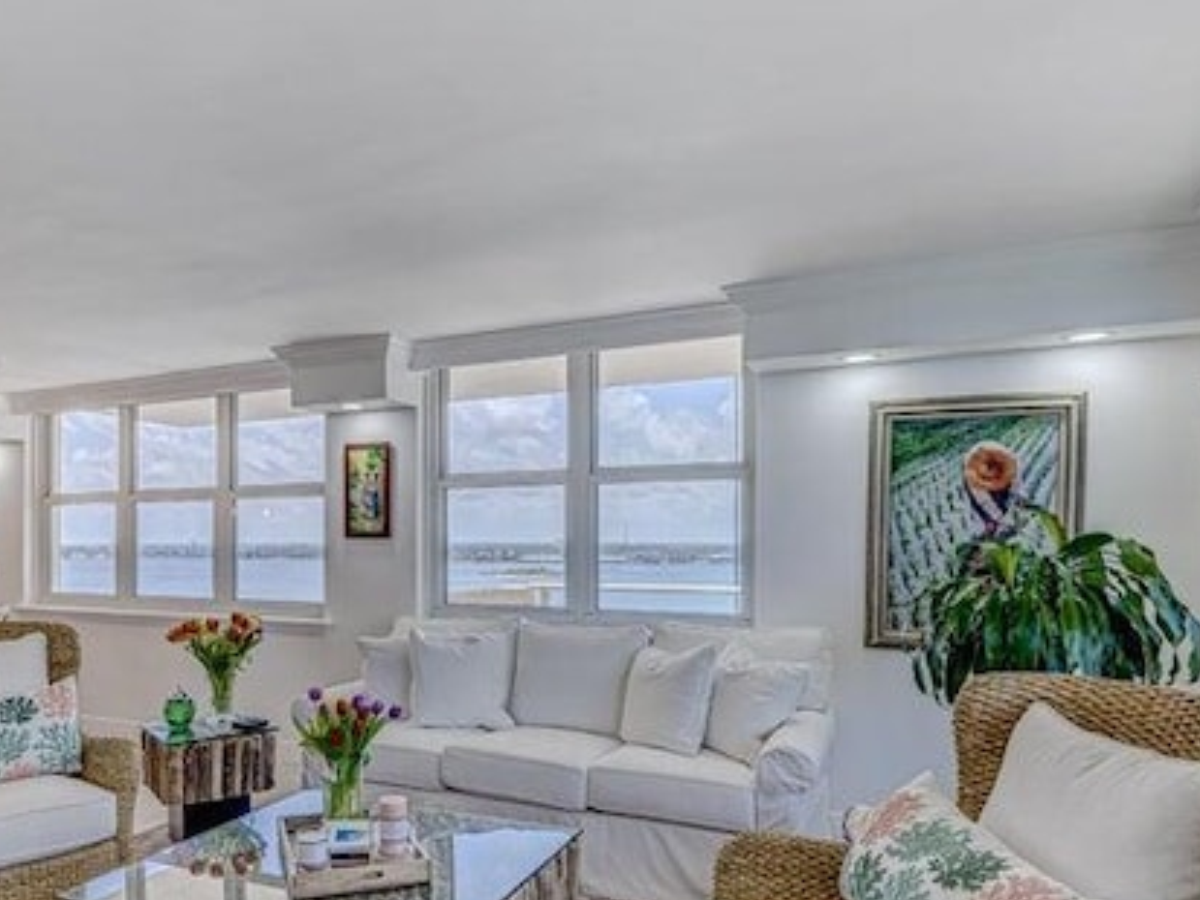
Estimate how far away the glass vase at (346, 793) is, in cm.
275.8
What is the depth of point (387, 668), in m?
4.33
